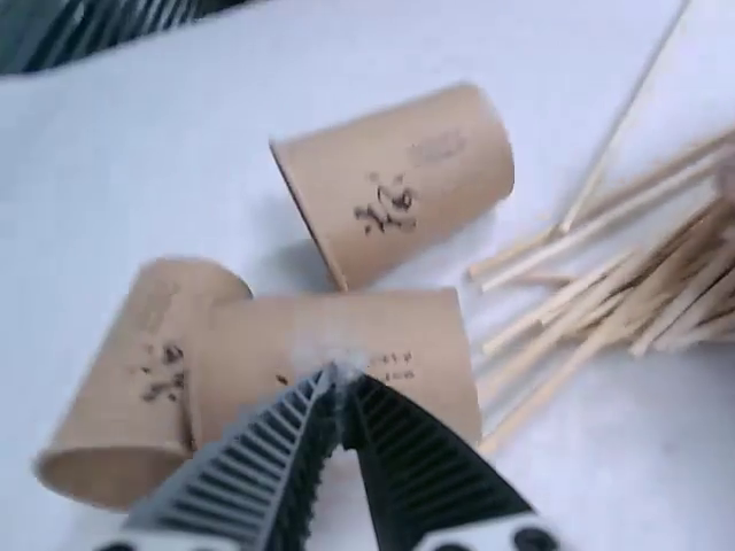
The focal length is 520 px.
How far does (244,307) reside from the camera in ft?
0.589

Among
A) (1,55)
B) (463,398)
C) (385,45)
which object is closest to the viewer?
(463,398)

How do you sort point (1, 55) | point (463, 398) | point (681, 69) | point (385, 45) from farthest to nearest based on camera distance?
point (1, 55), point (385, 45), point (681, 69), point (463, 398)

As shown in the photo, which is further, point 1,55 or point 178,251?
point 1,55

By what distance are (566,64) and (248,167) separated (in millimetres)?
184

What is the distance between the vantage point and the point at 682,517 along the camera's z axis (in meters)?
0.163

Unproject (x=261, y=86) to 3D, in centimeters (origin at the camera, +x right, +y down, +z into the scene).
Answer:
(-7.1, -13.0, 35.1)

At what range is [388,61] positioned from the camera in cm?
31.4

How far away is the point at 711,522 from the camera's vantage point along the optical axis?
0.524 ft

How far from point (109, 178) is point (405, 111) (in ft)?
0.838

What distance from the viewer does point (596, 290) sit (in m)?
0.197

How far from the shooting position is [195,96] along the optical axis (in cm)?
37.7

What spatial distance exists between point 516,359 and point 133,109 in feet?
1.159

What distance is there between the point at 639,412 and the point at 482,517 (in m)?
0.125

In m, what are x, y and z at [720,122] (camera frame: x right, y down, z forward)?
(0.148, -0.065, 0.216)

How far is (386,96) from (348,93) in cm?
2.7

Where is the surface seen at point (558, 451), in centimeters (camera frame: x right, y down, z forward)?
(6.8, 6.1, 18.4)

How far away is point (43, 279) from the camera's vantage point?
0.343m

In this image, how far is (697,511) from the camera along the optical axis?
0.162 meters

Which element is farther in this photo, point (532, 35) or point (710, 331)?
point (532, 35)

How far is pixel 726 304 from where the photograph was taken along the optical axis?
18.3 cm

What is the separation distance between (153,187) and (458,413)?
269 mm
